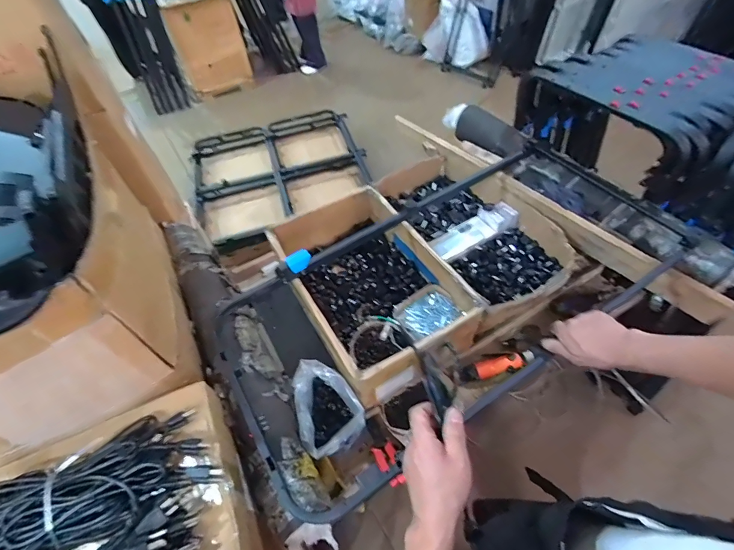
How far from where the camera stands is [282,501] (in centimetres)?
60.0

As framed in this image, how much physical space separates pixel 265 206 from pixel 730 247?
6.595 ft

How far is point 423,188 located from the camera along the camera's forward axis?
128.8 centimetres

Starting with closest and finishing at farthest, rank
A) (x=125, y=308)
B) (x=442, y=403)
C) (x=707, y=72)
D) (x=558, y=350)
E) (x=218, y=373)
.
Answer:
1. (x=442, y=403)
2. (x=125, y=308)
3. (x=558, y=350)
4. (x=218, y=373)
5. (x=707, y=72)

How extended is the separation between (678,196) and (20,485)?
1.485 m

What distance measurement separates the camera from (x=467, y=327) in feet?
2.791

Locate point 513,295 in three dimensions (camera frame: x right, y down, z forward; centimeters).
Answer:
(39.9, 5.4, 101.5)

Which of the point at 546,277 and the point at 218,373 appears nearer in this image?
the point at 218,373

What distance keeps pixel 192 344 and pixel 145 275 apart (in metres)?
0.206

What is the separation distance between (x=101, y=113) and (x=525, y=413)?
62.70 inches

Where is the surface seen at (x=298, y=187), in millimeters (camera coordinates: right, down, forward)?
(-421, -538, 2291)

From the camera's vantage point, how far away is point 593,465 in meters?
1.340

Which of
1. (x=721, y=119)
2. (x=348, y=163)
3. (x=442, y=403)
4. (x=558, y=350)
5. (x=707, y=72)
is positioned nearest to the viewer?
(x=442, y=403)

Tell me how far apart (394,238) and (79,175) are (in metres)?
0.763

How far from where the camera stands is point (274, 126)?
101.41 inches

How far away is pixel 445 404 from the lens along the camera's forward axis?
1.705ft

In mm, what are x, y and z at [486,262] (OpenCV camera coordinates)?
(345, -38, 1083)

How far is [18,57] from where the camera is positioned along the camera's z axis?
0.727 metres

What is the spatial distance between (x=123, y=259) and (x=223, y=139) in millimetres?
2254

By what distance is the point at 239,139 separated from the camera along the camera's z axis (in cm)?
260.0

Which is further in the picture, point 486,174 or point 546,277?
point 486,174

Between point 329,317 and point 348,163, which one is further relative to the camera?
point 348,163

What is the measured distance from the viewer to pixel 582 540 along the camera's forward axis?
0.347 m
